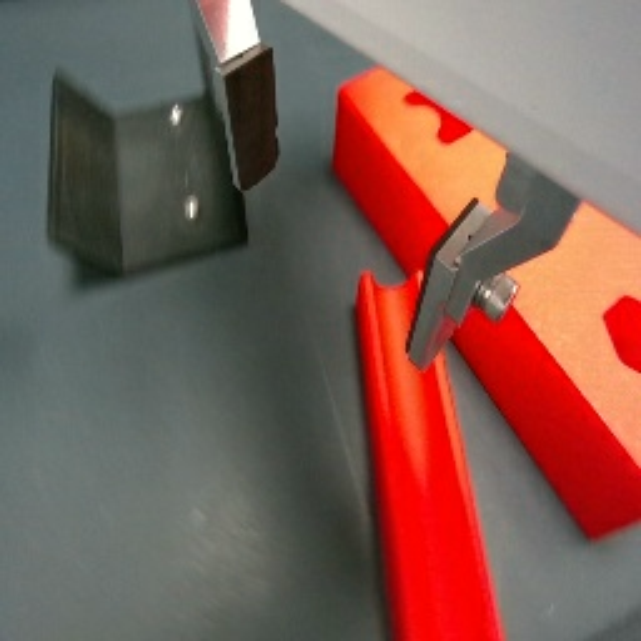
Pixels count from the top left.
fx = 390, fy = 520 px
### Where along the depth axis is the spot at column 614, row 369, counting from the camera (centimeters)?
around 17 centimeters

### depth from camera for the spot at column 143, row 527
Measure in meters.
around 0.18 meters

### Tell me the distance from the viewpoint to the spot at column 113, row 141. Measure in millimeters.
around 282 millimeters

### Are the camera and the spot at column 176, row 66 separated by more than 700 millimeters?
no

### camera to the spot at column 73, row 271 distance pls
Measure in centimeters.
around 24 centimeters

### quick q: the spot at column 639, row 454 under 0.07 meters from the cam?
no

